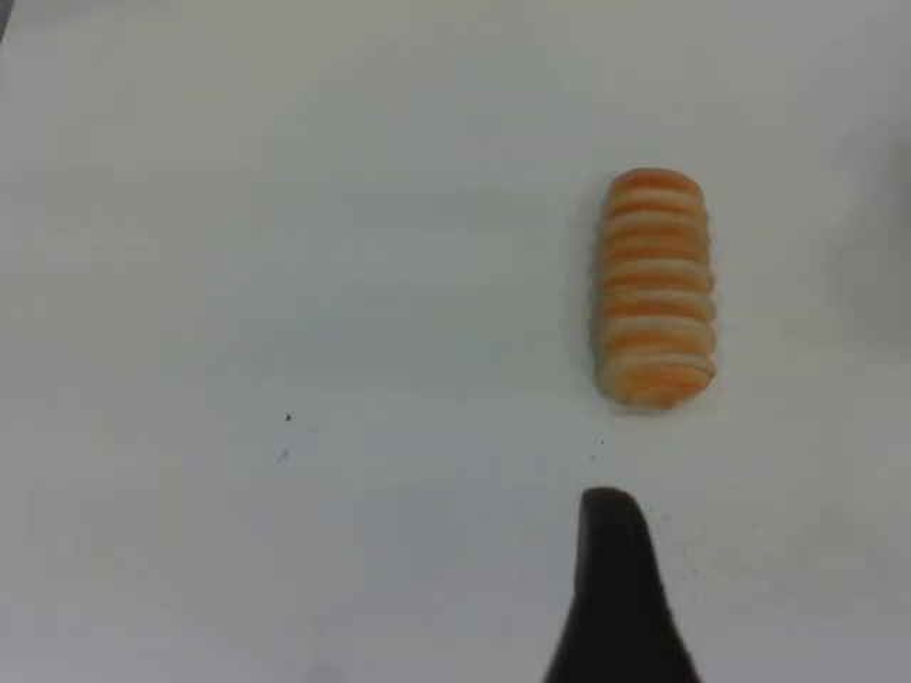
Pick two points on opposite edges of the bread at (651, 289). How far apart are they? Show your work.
Real size ≈ 6.2 cm
Endpoints: (597, 290), (712, 288)
Apparent size = √((712 - 597)² + (290 - 288)²) = 115 px
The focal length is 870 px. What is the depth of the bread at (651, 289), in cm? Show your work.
Depth = focal length × real size / apparent size = 870 × 6.2 / 115 = 46.9 cm
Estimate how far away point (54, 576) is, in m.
0.43
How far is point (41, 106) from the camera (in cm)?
54.1
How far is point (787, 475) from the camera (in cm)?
47.0
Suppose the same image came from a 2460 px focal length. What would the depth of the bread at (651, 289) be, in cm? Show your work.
Depth = focal length × real size / apparent size = 2460 × 6.2 / 115 = 132.6 cm
